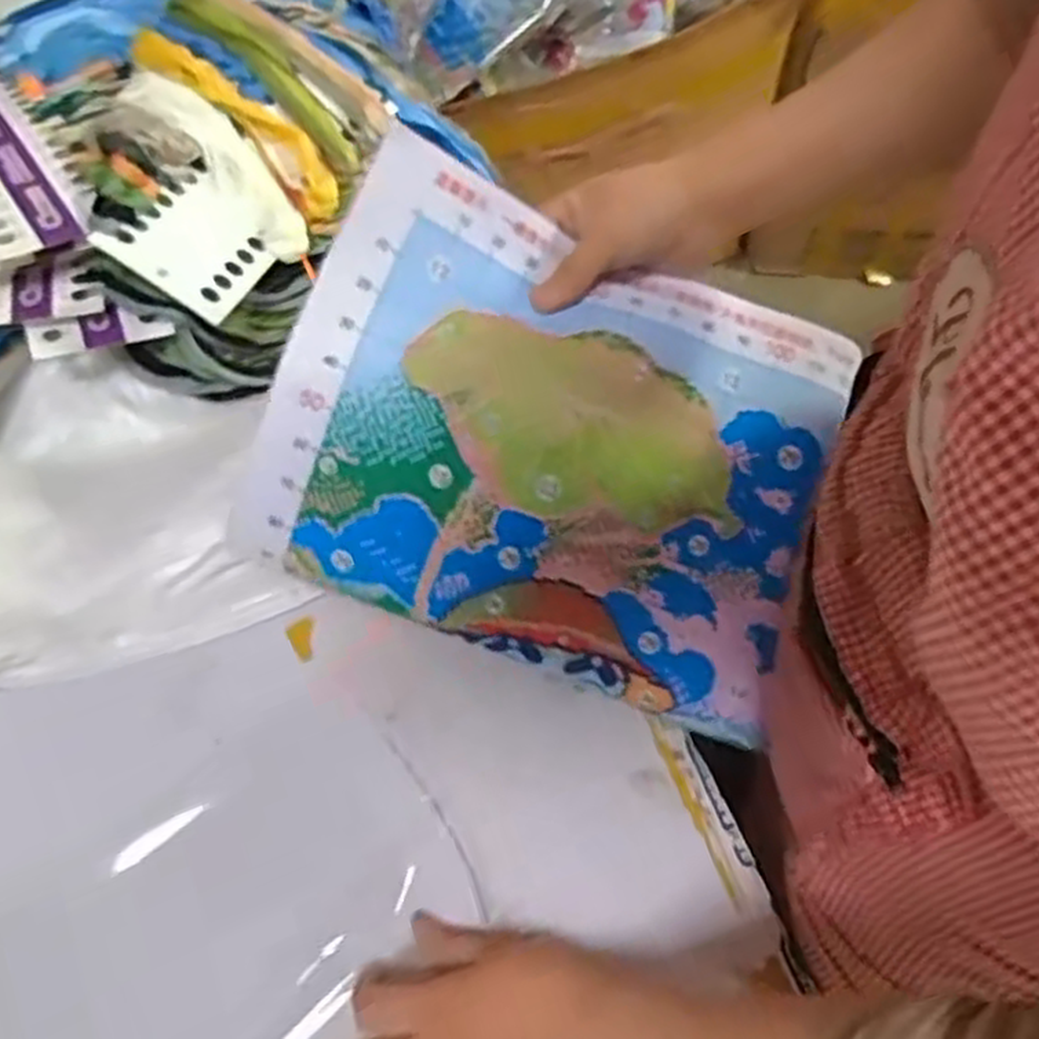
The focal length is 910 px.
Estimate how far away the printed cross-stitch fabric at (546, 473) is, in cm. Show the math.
Edges: (293, 331), (804, 529)
Physical size ≈ 30.8 cm
Size in the image = √((804 − 293)² + (529 − 331)²) = 548 px
Depth = focal length × physical size / size in the image = 910 × 30.8 / 548 = 51.1 cm
